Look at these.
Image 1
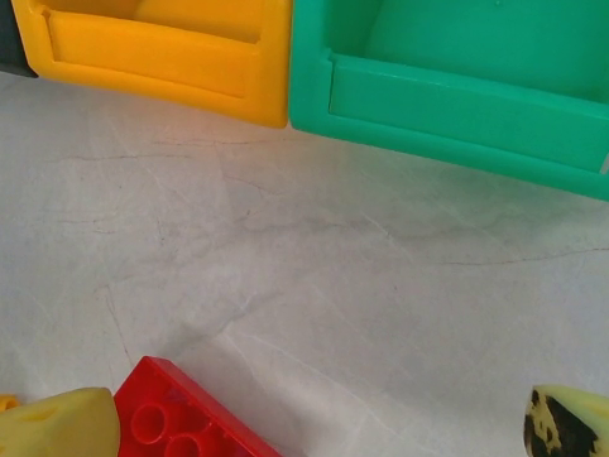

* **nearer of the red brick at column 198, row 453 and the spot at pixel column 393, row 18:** the red brick at column 198, row 453
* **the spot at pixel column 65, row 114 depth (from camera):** 24.5cm
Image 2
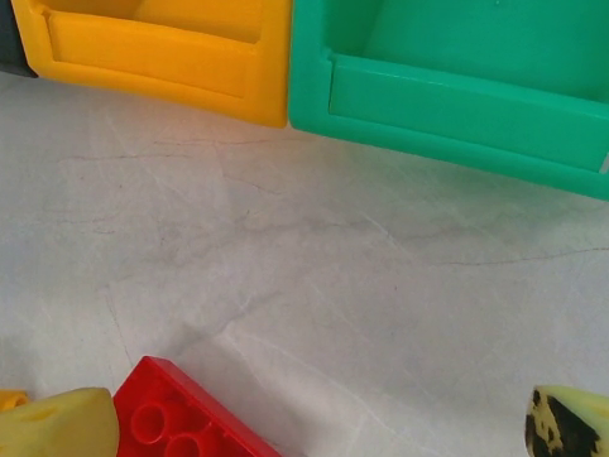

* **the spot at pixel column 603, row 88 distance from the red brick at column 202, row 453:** 19.8cm
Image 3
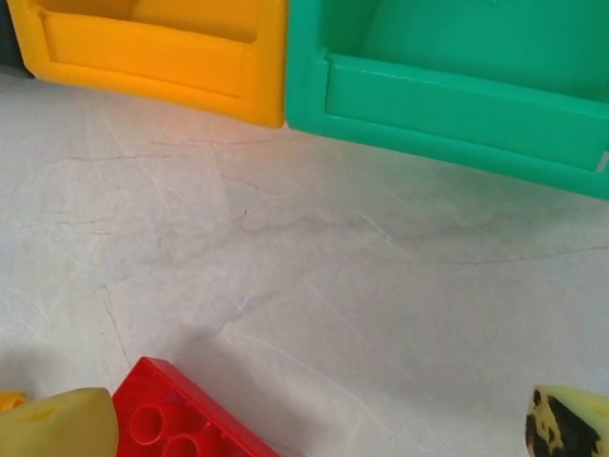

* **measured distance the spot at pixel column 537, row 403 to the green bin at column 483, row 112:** 9.7cm
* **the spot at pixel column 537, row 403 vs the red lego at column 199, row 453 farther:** the red lego at column 199, row 453
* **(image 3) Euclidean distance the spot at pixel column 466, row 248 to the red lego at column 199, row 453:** 11.7cm
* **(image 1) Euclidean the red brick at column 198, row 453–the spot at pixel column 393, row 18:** 19.1cm
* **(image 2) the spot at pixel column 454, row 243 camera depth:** 18.5cm
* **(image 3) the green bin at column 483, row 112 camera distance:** 15.5cm
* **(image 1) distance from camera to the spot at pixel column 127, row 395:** 16.9cm
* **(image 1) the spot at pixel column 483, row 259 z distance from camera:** 18.1cm
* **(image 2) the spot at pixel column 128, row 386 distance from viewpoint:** 17.0cm
